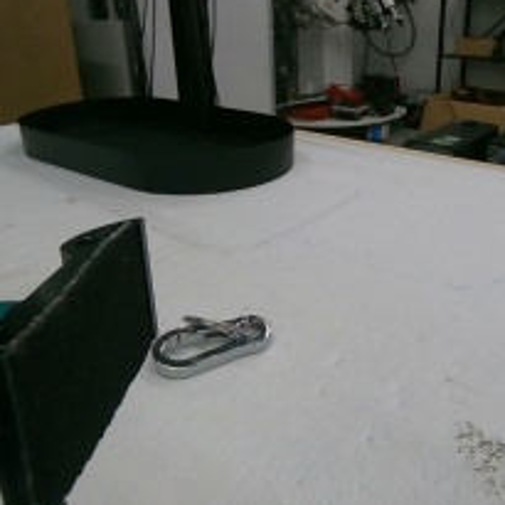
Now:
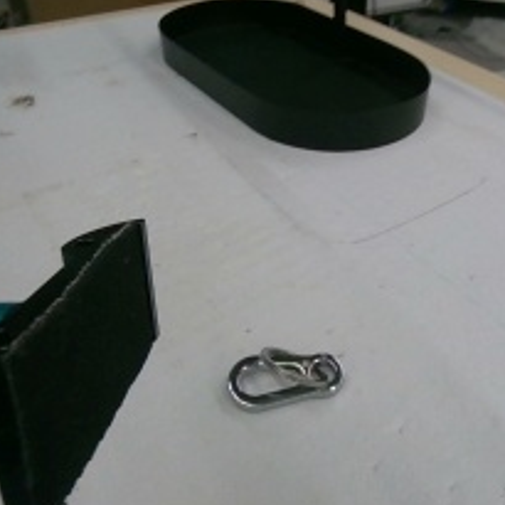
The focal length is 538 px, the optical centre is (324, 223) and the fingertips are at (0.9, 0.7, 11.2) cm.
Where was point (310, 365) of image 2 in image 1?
[234, 327]
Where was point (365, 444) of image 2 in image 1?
[307, 378]
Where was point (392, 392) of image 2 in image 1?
[321, 337]
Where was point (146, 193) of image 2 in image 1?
[28, 244]
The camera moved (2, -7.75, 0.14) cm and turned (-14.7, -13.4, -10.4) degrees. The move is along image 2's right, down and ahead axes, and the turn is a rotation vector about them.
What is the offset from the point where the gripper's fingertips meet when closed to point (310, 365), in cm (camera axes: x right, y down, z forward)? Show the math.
Match in image 1: (234, 327)
Lens distortion: small
With the camera's turn undone = (234, 327) rotated by (14.7, 13.4, 10.4) degrees = (357, 181)
Disparity in y = 181 - 365 = -184 px
Pixels from centre = 181 - 223 = -42 px
Depth = (focal length * move down - pixels from centre * move ahead) / disparity = (538 * (-7.75) - (-42) * 0.14) / (-184) = (-4169.5 - (-5.88)) / (-184) = -4163.62 / (-184) = 22.6 cm
Right of the camera = (x - centre x) * depth / focal length = (310 - 324) * 22.6 / 538 = -0.6 cm
Down from the camera = (y - centre y) * depth / focal length = (365 - 223) * 22.6 / 538 = 6.0 cm
Offset = (right, down, depth) - fingertips = (-0.6, 6.0, 22.6) - (0.9, 0.7, 11.2) = (-1.5, 5.3, 11.4) cm
If I closed now, would that point be between the fingertips? no
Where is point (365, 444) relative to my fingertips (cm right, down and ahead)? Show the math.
Match in image 1: (307, 378)
Lens distortion: small
With the camera's turn undone = (307, 378) rotated by (14.7, 13.4, 10.4) degrees = (418, 243)
Disparity in y = 243 - 444 = -201 px
Pixels from centre = 243 - 223 = 20 px
Depth = (focal length * move down - pixels from centre * move ahead) / disparity = (538 * (-7.75) - 20 * 0.14) / (-201) = (-4169.5 - 2.8) / (-201) = -4172.3 / (-201) = 20.8 cm
Right of the camera = (x - centre x) * depth / focal length = (365 - 324) * 20.8 / 538 = 1.6 cm
Down from the camera = (y - centre y) * depth / focal length = (444 - 223) * 20.8 / 538 = 8.5 cm
Offset = (right, down, depth) - fingertips = (1.6, 8.5, 20.8) - (0.9, 0.7, 11.2) = (0.7, 7.8, 9.6) cm
If I closed now, would that point be between the fingertips? no
